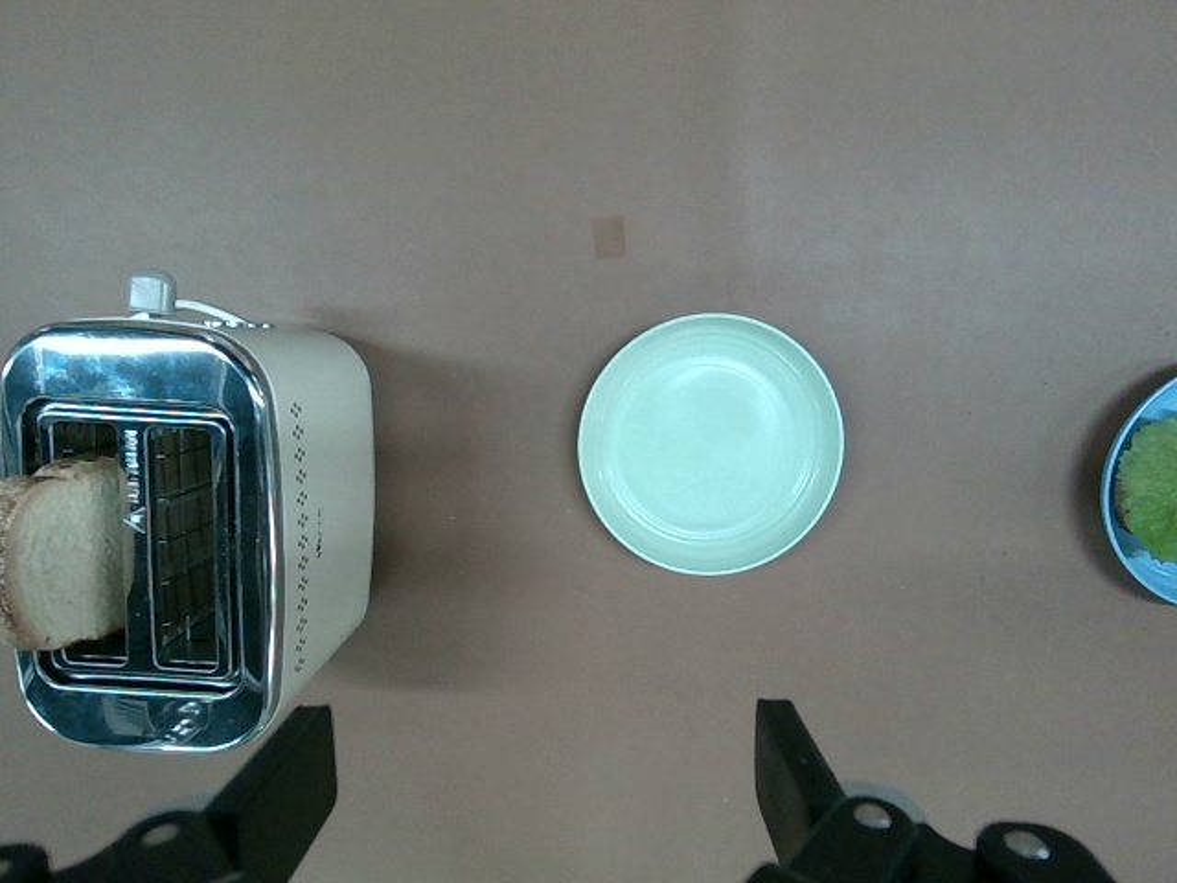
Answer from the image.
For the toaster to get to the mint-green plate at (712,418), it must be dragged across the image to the right.
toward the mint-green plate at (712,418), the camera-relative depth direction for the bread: farther
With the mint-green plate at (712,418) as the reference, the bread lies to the left in the picture.
